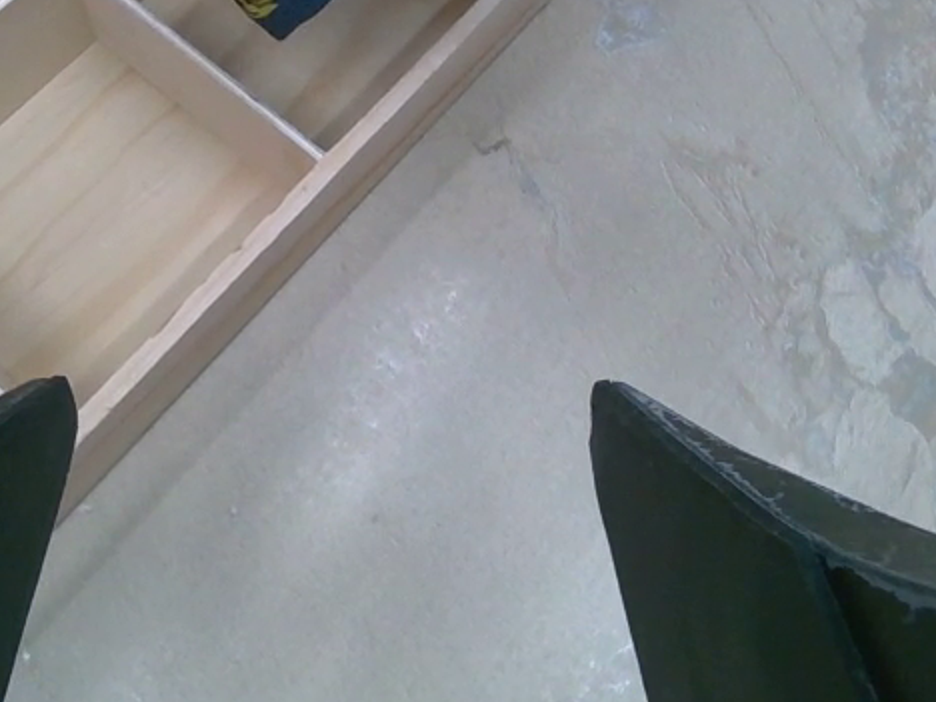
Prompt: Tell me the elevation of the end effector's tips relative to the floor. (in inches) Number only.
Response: 5.3

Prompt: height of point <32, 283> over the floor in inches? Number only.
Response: 0.0

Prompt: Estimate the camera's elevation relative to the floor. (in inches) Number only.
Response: 11.2

